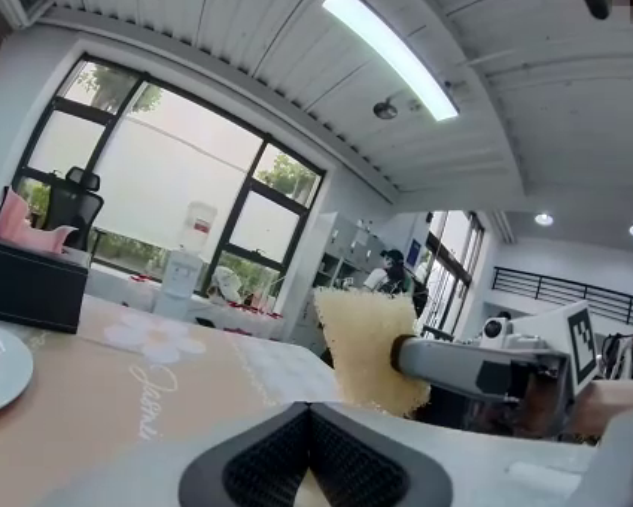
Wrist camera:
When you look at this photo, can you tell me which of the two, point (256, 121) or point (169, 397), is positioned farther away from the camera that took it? point (256, 121)
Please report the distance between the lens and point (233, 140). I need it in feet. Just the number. 8.9
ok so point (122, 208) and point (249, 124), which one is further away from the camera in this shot point (249, 124)
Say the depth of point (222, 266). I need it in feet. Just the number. 8.7
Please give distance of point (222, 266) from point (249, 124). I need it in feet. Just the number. 6.1
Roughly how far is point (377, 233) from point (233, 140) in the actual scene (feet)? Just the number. 8.1
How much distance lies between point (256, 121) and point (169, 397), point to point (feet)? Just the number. 10.3
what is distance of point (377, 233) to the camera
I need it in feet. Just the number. 11.7
